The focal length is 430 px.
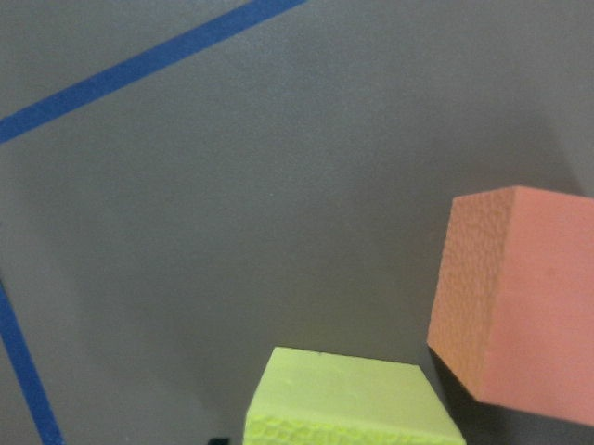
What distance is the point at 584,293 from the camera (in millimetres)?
115

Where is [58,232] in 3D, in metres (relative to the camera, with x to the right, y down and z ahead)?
(-0.105, 0.005, 0.188)

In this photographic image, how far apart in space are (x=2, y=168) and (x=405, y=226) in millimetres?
178

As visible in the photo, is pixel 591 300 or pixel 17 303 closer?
pixel 591 300

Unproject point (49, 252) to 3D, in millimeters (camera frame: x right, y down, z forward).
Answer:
(-109, 14, 188)

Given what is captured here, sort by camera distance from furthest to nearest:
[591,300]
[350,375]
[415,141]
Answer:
[415,141], [350,375], [591,300]

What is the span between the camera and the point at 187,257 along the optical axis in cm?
18.4

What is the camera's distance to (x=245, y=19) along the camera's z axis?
184mm

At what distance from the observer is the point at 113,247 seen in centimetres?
18.6

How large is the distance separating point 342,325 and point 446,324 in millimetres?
44

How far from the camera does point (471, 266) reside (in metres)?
0.142

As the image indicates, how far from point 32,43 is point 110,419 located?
0.557ft

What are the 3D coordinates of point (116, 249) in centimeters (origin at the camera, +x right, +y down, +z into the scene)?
(-7.9, 1.3, 18.6)

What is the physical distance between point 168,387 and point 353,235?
10.3cm

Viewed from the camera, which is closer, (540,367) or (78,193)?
(540,367)

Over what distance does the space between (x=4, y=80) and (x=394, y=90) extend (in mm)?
172

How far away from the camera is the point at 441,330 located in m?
0.161

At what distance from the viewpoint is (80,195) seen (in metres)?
0.188

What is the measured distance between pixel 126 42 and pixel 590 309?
0.198 meters

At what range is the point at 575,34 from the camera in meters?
0.175

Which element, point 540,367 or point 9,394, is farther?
point 9,394

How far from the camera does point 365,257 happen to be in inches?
7.08

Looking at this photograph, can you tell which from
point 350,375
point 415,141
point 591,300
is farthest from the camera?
point 415,141
